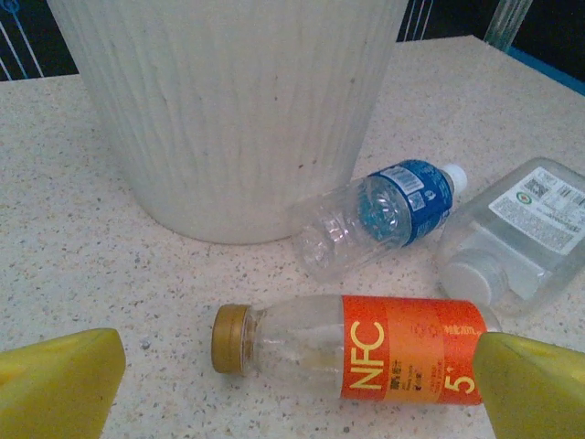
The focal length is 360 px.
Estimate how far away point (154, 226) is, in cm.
30.3
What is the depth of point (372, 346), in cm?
18.5
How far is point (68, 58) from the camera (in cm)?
46.6
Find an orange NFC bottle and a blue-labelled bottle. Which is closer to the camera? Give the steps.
Orange NFC bottle: pixel (397, 349), depth: about 18.4 cm
Blue-labelled bottle: pixel (387, 209), depth: about 25.3 cm
Compare the depths: 18.4 < 25.3
Closer: orange NFC bottle
